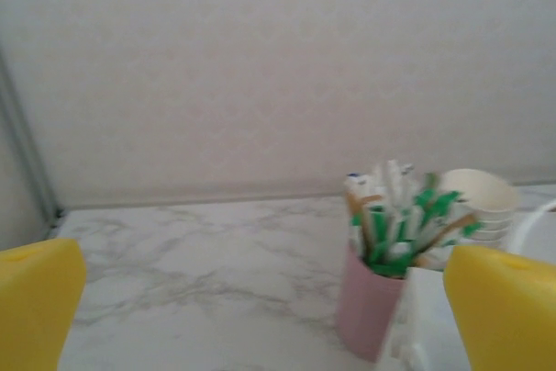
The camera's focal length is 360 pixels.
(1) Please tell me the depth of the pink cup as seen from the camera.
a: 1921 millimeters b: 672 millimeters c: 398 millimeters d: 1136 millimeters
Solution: c
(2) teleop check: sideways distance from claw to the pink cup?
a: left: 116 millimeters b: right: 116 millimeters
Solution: b
